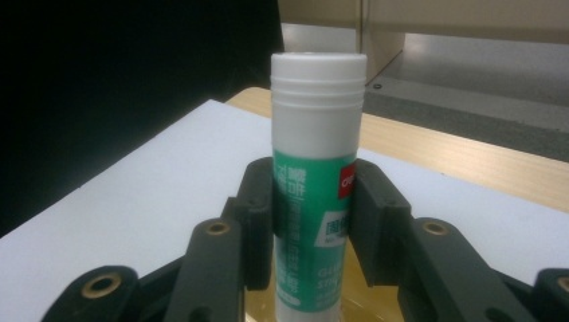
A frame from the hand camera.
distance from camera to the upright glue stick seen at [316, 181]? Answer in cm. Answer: 8.0 centimetres
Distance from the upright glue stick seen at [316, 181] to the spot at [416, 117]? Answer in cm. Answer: 154.2 centimetres
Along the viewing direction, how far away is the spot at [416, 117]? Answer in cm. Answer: 145.5 centimetres
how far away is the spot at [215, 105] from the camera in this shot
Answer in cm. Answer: 50.9 centimetres
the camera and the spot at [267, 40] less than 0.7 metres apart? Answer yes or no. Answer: no
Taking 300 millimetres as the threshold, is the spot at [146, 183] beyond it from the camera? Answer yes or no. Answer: yes
